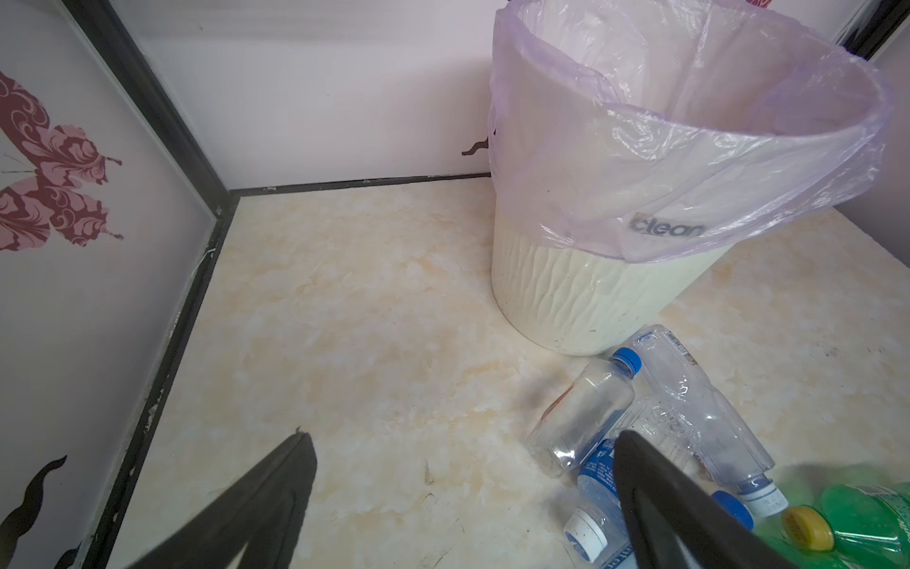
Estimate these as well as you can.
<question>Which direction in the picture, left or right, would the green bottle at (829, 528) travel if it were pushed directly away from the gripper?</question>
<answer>Right</answer>
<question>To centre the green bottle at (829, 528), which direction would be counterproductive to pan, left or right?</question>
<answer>Left</answer>
